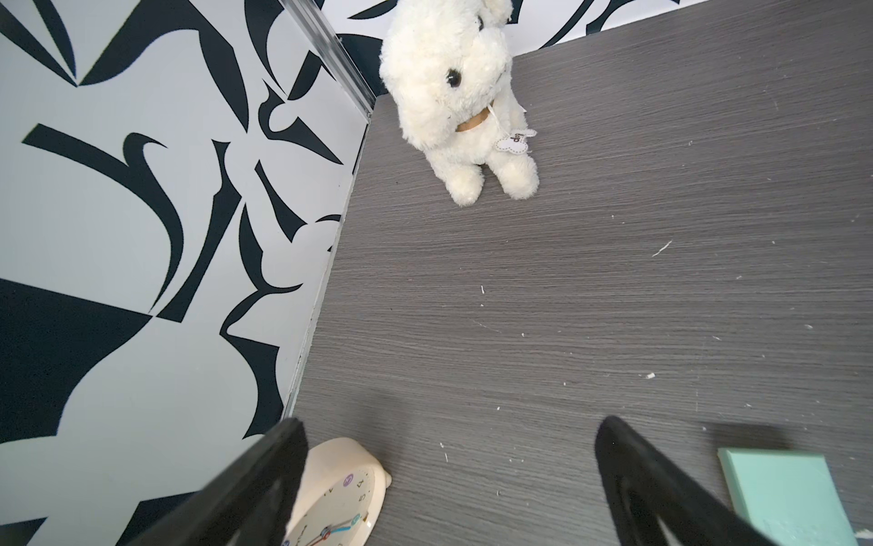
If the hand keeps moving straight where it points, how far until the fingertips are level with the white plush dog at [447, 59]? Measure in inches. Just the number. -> 9.1
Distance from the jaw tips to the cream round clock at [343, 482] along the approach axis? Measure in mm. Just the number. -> 90
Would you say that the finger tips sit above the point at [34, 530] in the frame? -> yes
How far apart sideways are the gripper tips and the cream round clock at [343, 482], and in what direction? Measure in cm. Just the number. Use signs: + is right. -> -8.6
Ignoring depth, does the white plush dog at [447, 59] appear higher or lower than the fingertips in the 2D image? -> higher
